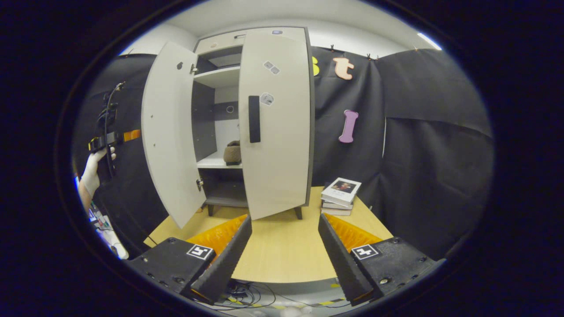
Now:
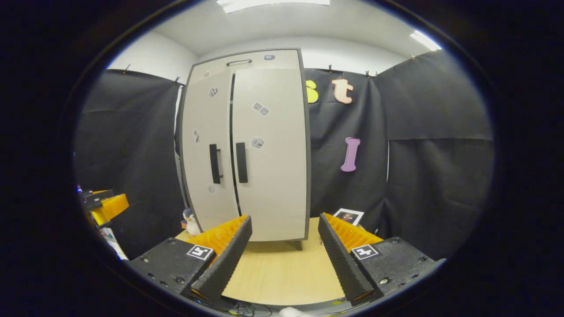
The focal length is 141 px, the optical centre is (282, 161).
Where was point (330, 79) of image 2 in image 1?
[332, 57]
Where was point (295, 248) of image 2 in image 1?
[296, 216]
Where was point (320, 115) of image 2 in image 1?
[320, 87]
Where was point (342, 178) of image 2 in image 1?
[340, 149]
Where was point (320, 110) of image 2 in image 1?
[320, 83]
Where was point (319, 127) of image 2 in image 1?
[319, 98]
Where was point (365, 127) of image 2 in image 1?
[364, 103]
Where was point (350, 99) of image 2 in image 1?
[350, 76]
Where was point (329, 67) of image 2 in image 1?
[331, 46]
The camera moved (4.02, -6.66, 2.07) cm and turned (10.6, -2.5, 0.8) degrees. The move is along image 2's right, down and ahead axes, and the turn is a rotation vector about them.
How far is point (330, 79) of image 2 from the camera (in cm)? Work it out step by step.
In image 1: (332, 57)
Lens distortion: too large to triangulate
Depth by eye ≈ 98.0 cm
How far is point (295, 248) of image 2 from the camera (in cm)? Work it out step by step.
In image 1: (296, 216)
Lens distortion: too large to triangulate
Depth by eye ≈ 57.5 cm
